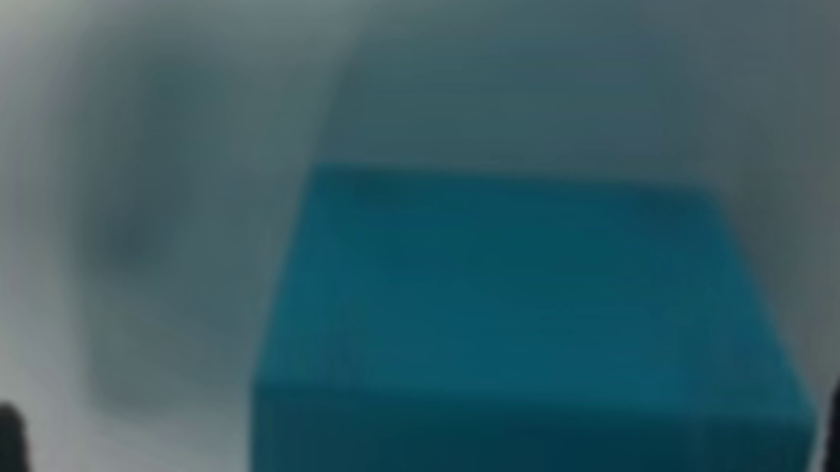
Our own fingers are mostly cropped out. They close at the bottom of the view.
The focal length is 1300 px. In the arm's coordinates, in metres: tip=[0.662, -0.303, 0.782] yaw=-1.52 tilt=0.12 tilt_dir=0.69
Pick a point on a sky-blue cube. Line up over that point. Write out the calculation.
Sky-blue cube: pixel (526, 396)
Where the gripper would land: (396, 453)
Gap right in the picture ≈ 0.010 m
Gap up in the picture ≈ 0.018 m
Picture right, in the arm's axes = (cos(yaw), sin(yaw)) = (cos(-1.52), sin(-1.52)) = (0.051, -0.999)
Picture up, in the arm's axes = (-sin(yaw), cos(yaw)) = (0.999, 0.051)
Move = gap right × picture right + gap up × picture up = 0.010 × (0.051, -0.999) + 0.018 × (0.999, 0.051) = (0.018, -0.009) m
Target = tip + move = (0.662, -0.303) + (0.018, -0.009) = (0.680, -0.312) m
Length of the move = √(0.018² + (-0.009)²) = 0.02012 m
Lined up before moving (within 0.02 m)? 0.02012 ≥ 0.02, so no
